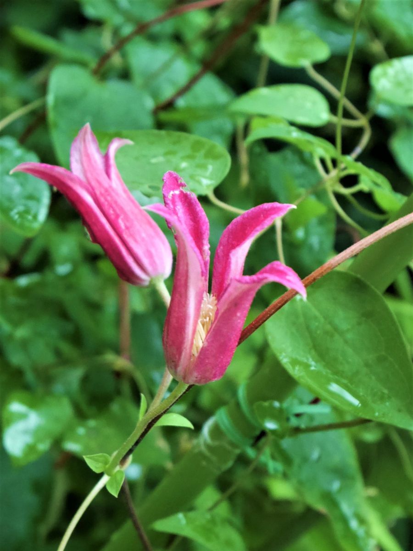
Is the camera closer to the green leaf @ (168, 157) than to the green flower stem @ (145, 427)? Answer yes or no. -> no
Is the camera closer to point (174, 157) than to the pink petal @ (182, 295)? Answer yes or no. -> no
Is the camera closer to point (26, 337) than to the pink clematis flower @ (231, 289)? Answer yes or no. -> no
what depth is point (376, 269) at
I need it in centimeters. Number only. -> 25
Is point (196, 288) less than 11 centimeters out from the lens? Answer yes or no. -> no
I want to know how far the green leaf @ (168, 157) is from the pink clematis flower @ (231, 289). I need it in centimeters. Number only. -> 9
